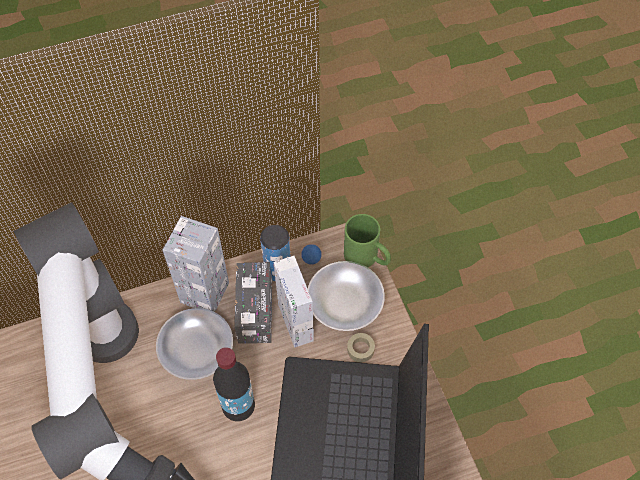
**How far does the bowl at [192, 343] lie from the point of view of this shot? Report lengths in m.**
approx. 1.58 m

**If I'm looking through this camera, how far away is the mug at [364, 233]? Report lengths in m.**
approx. 1.67 m

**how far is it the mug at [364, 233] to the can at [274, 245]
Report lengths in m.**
approx. 0.22 m

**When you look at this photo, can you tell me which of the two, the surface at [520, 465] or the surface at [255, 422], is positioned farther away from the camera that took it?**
the surface at [520, 465]

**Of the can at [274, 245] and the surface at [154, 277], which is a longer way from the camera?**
the surface at [154, 277]

